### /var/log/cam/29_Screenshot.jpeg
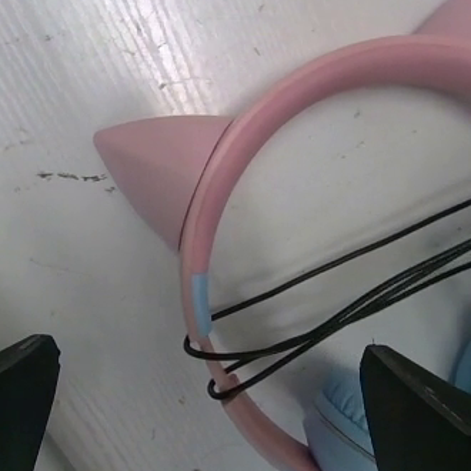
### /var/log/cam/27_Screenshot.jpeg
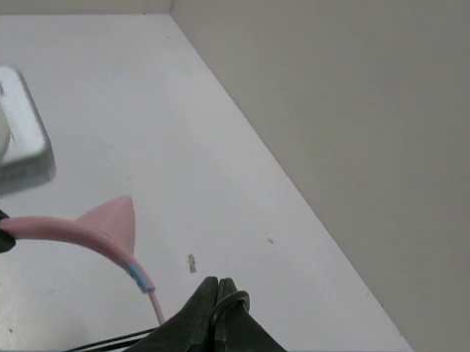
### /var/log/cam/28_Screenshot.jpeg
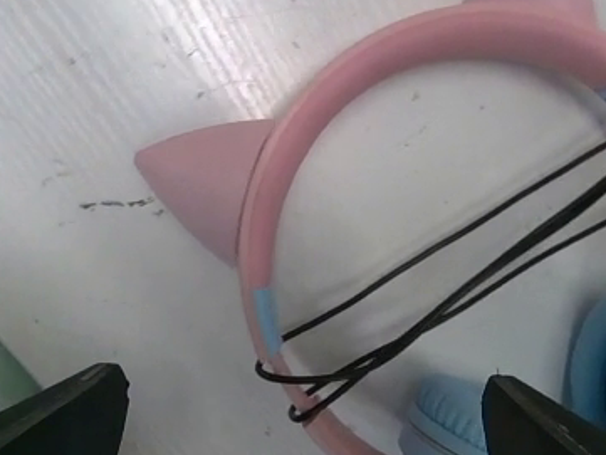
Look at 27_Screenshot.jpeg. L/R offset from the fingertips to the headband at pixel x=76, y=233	105 mm to the left
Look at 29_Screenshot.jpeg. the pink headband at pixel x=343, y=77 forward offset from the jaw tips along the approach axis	102 mm
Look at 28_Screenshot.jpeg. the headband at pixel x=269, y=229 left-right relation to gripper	left
